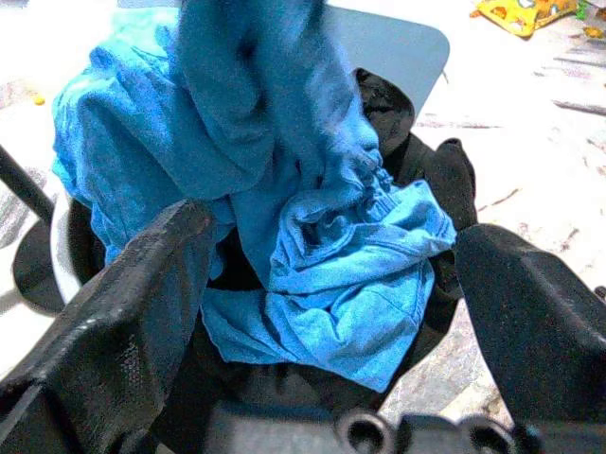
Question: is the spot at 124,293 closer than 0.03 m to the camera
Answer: no

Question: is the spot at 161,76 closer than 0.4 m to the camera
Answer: yes

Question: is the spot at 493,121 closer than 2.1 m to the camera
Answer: yes

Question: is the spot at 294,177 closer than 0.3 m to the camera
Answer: yes

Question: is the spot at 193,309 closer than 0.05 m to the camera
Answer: no

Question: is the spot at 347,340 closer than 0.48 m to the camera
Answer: yes

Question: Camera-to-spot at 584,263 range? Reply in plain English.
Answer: The picture puts the spot at 584,263 at a depth of 0.925 m.

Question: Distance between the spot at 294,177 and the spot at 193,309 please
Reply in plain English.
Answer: The direct distance between the spot at 294,177 and the spot at 193,309 works out to 0.152 m.

